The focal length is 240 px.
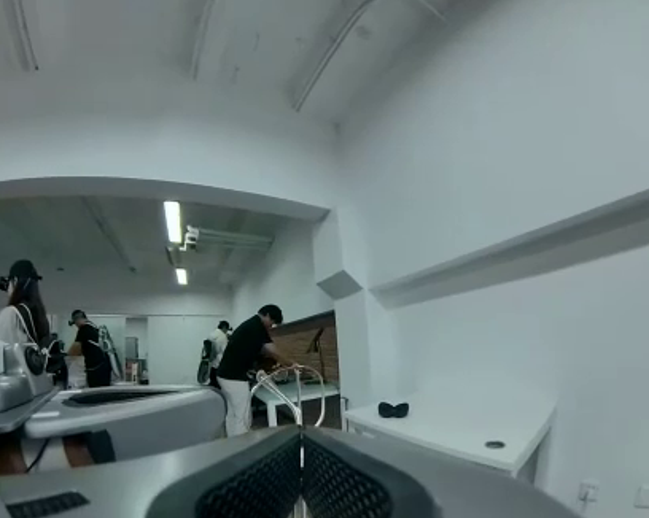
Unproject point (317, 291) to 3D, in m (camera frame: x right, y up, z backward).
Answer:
(-0.073, -0.334, -2.478)

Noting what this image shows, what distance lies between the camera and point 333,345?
2331mm

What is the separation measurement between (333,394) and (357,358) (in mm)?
451

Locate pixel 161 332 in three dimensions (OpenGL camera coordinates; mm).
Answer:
(-4049, -1682, -5006)

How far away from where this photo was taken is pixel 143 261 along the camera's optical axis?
504.6 cm

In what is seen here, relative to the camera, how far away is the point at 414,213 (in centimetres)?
142.9

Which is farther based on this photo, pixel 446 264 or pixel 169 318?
pixel 169 318

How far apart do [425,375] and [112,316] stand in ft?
22.218

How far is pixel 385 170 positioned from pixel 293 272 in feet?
5.829

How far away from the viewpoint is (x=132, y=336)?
485.9cm

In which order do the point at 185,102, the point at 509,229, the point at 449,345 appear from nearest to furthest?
the point at 509,229
the point at 449,345
the point at 185,102

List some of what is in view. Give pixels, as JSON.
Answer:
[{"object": "glasses case", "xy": [393, 409]}]

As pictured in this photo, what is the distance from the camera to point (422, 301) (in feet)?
4.825

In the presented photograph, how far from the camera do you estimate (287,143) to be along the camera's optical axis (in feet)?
6.472

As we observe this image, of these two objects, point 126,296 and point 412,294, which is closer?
point 412,294

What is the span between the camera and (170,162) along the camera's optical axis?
1.420m

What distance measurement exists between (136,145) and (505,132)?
2.104 m

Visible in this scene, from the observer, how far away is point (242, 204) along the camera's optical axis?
1.747m
